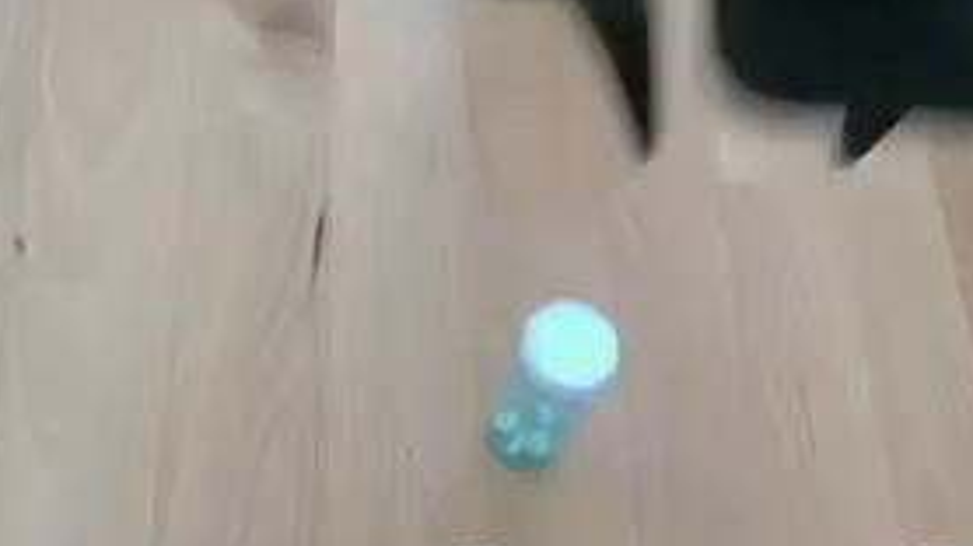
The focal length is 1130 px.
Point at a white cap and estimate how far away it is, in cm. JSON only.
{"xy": [572, 351], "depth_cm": 30.2}
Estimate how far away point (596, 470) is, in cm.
36.0
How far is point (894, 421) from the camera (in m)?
0.399
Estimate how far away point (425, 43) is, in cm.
41.3
